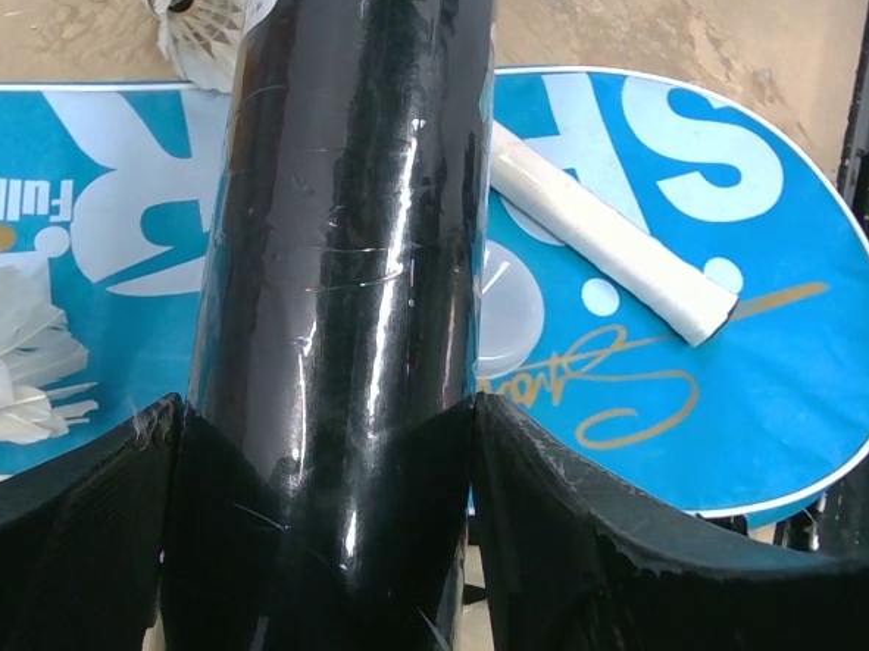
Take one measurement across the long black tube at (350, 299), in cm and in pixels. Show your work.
Actual size ≈ 5.6 cm
Endpoints: (204, 289), (477, 308)
Size in pixels = sqrt((477 - 204)^2 + (308 - 289)^2) = 274 px
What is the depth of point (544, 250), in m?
0.302
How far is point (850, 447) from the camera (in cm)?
27.9
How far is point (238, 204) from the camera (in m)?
0.127
